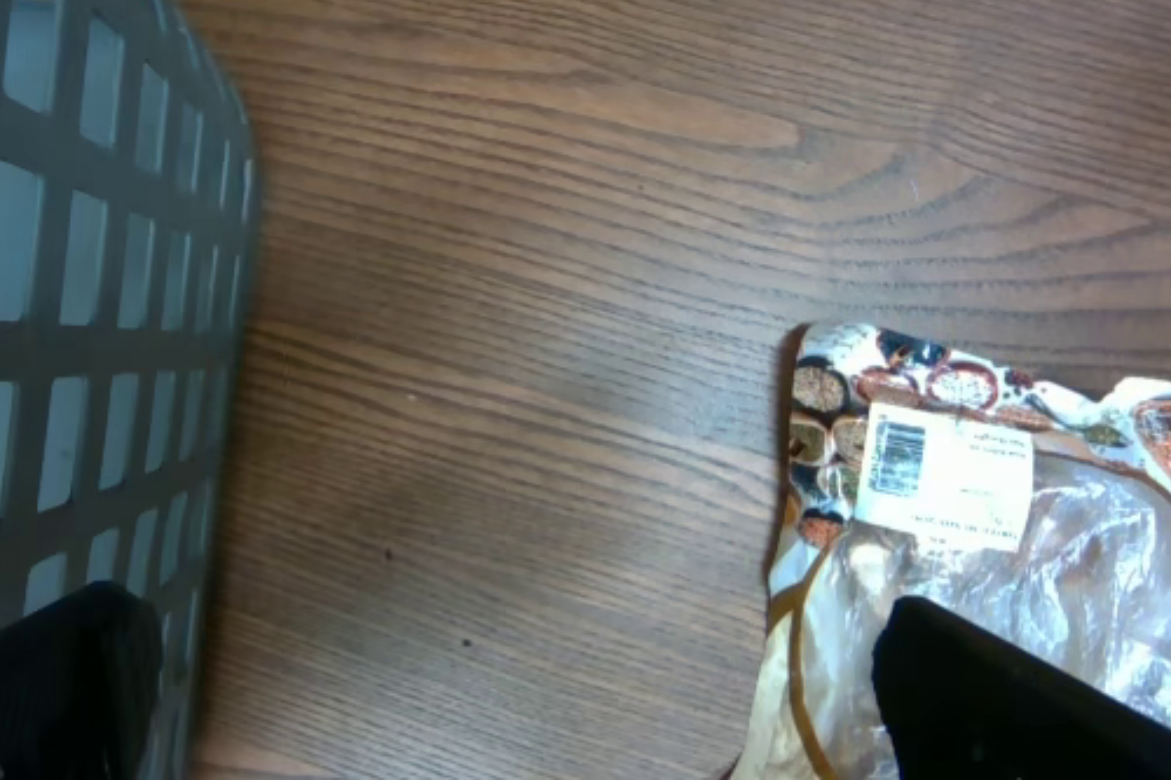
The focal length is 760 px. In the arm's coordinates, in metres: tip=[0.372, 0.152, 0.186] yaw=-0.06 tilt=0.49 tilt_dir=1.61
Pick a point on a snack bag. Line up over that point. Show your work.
Snack bag: pixel (1029, 502)
Going straight down, the gripper lands at: (532, 464)
Offset right in the image ≈ 0.160 m
Offset up in the image ≈ -0.006 m
Image right, in the arm's axes = (cos(yaw), sin(yaw)) = (cos(-0.06), sin(-0.06)) = (0.998, -0.060)
Image up, in the arm's axes = (-sin(yaw), cos(yaw)) = (0.060, 0.998)
Move = offset right · image right + offset up · image up = 0.160 · (0.998, -0.060) + (-0.006) · (0.060, 0.998) = (0.159, -0.016) m
Target = tip + move = (0.372, 0.152) + (0.159, -0.016) = (0.531, 0.136) m
Length of the move = √(0.159² + (-0.016)²) = 0.160 m
Lined up to begin with (within 0.02 m)? 0.160 ≥ 0.02, so no
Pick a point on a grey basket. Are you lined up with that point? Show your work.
Grey basket: pixel (33, 291)
Going straight down, the gripper lands at: (532, 464)
Offset right in the image ≈ -0.092 m
Offset up in the image ≈ 0.048 m
Image right, in the arm's axes = (cos(yaw), sin(yaw)) = (cos(-0.06), sin(-0.06)) = (0.998, -0.060)
Image up, in the arm's axes = (-sin(yaw), cos(yaw)) = (0.060, 0.998)
Move = offset right · image right + offset up · image up = -0.092 · (0.998, -0.060) + 0.048 · (0.060, 0.998) = (-0.089, 0.053) m
Target = tip + move = (0.372, 0.152) + (-0.089, 0.053) = (0.283, 0.205) m
Length of the move = √((-0.089)² + 0.053²) = 0.104 m
Lined up (within 0.02 m)? 0.104 ≥ 0.02, so no
